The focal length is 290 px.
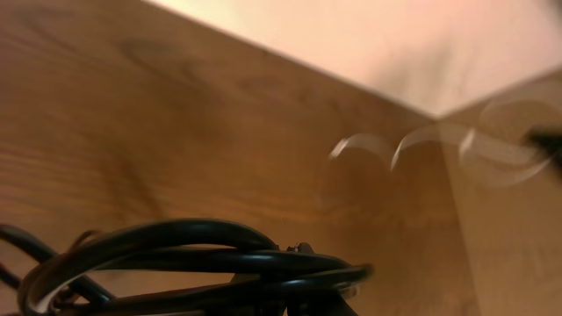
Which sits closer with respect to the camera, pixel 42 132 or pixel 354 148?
pixel 42 132

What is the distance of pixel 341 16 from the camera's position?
521 millimetres

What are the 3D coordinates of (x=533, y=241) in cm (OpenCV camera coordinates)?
(60.9, 20.3, 68.6)

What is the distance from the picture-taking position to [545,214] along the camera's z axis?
2.220 ft

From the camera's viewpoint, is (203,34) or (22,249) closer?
(22,249)

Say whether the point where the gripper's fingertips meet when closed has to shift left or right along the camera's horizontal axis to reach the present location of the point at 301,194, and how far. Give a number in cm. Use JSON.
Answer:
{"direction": "right", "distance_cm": 3.5}

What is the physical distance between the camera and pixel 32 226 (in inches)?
12.10

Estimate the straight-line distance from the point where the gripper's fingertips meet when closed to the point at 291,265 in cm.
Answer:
1.4

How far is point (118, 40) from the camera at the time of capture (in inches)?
16.55

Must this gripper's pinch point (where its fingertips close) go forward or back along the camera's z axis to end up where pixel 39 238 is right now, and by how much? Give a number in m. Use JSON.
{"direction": "forward", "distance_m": 0.213}

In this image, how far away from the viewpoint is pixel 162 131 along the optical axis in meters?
0.418

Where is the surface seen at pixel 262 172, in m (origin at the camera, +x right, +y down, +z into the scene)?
(-0.035, 0.024, 0.496)

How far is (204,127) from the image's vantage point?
45.8 centimetres

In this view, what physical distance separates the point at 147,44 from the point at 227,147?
0.204 m

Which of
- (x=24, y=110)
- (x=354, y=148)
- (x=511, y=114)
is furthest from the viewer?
(x=511, y=114)

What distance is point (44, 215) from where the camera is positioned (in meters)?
0.316

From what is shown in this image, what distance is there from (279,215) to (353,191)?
0.653ft

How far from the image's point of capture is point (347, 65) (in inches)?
25.97

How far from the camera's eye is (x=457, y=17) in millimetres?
542

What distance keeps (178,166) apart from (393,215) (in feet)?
1.618

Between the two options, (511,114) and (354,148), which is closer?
(354,148)

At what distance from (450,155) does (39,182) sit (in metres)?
0.972

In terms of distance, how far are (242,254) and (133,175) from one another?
0.352 metres

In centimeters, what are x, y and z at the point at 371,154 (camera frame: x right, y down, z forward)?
(21.3, -0.8, 68.3)

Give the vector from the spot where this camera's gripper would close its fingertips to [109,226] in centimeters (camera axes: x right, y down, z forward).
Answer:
(-21.2, 5.0, 25.2)

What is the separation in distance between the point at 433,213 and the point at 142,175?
2.330 feet

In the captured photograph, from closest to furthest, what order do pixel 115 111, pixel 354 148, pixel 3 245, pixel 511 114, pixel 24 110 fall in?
1. pixel 3 245
2. pixel 24 110
3. pixel 115 111
4. pixel 354 148
5. pixel 511 114
